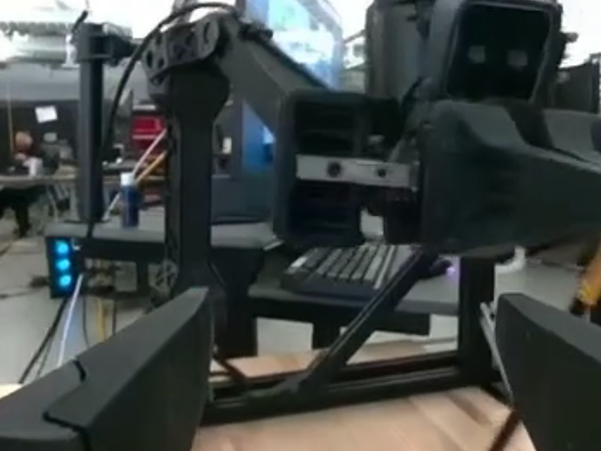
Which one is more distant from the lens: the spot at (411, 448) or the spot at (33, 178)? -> The spot at (33, 178), by depth.
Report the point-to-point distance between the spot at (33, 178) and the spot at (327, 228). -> Close to 569.9 cm.
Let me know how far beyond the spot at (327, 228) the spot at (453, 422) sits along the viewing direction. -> 39.1 cm.
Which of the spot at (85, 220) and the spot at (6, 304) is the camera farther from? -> Farther: the spot at (6, 304)
